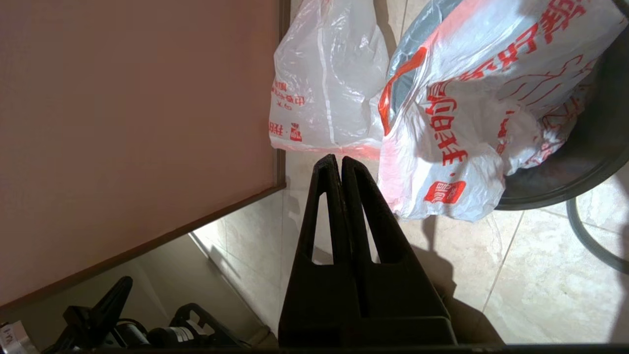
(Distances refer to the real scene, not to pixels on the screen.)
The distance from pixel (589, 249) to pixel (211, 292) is 128 cm.
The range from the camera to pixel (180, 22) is 59 cm.
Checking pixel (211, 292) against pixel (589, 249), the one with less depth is pixel (589, 249).
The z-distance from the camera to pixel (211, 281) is 139 cm.
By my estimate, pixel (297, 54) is 64 cm from the camera.
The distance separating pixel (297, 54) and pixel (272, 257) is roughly 75 cm.
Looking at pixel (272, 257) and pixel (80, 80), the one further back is pixel (272, 257).
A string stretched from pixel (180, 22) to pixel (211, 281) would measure 111 cm.
